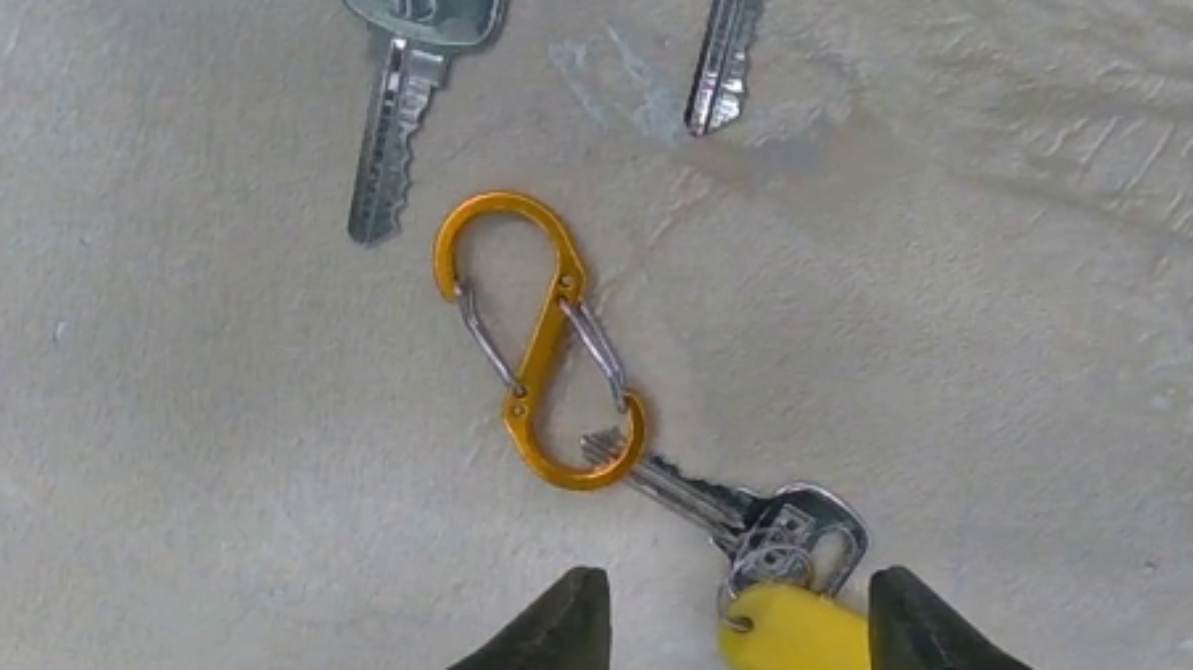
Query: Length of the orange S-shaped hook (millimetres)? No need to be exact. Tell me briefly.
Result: 52 millimetres, roughly.
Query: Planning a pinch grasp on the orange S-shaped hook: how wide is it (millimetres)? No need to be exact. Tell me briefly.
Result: Maybe 20 millimetres.
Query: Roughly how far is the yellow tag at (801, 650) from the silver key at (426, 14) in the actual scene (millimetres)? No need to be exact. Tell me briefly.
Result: It comes to 122 millimetres.
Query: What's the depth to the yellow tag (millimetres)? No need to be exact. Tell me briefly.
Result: I'd estimate 189 millimetres.
